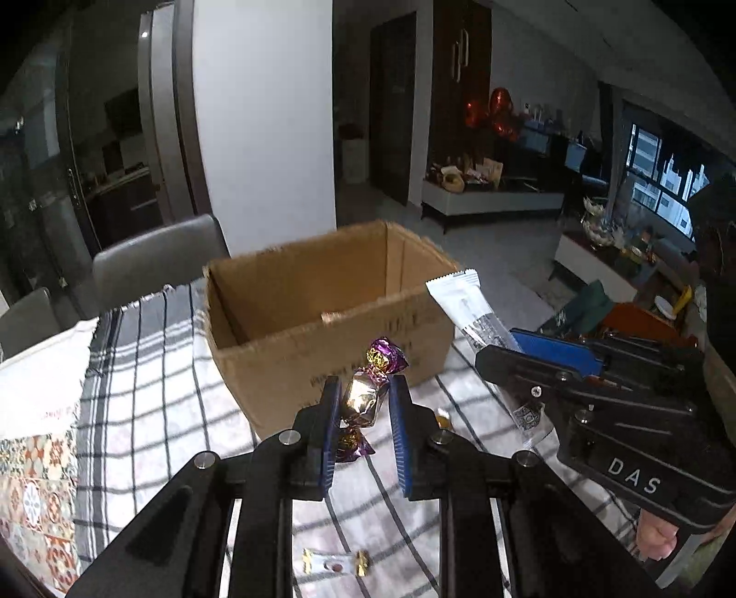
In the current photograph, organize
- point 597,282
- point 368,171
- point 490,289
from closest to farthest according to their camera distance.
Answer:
point 597,282
point 490,289
point 368,171

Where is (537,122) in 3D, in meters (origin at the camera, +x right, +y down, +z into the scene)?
(1.898, -2.092, 2.140)

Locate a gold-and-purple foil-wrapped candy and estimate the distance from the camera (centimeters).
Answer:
(364, 400), 11.3 centimeters

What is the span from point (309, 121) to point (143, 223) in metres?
2.57

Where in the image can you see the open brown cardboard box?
(322, 318)

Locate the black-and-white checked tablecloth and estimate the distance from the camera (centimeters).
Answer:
[152,382], 32.9 centimeters

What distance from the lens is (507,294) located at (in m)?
1.69

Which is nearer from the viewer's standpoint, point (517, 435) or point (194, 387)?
point (517, 435)

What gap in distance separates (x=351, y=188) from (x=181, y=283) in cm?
308.6

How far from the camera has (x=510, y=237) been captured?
7.725 feet

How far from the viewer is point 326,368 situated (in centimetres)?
23.6

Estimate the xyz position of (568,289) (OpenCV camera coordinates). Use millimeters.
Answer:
(1569, -185, 1759)

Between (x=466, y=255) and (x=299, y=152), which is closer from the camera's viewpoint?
(x=299, y=152)

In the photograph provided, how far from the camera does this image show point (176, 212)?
1.17 metres

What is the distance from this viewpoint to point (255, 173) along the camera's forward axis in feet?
3.56

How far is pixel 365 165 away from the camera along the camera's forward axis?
3206 mm

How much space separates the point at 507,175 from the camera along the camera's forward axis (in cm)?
247.3

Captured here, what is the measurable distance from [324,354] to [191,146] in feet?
3.95

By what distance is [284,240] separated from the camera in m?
1.36

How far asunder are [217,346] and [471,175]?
2524 millimetres
